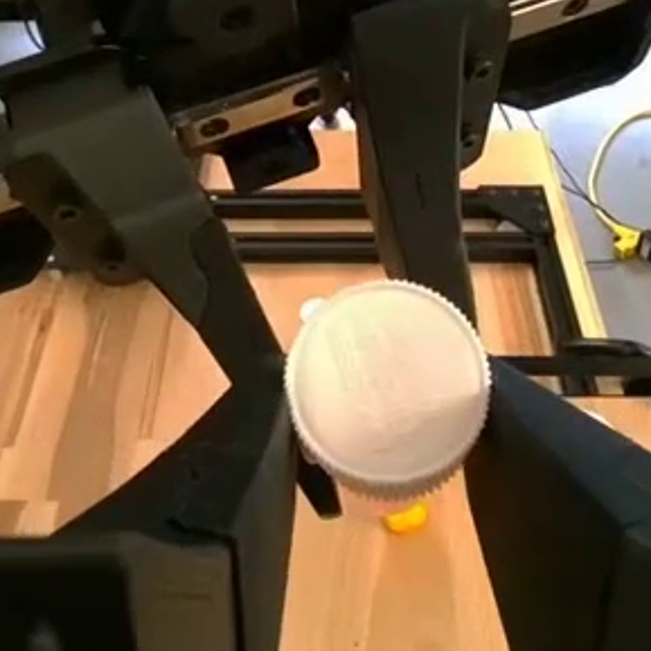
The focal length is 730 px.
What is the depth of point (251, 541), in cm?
6.6
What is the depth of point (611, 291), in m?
1.709
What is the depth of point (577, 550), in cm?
6.5
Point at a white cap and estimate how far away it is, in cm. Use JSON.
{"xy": [388, 384], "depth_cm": 9.0}
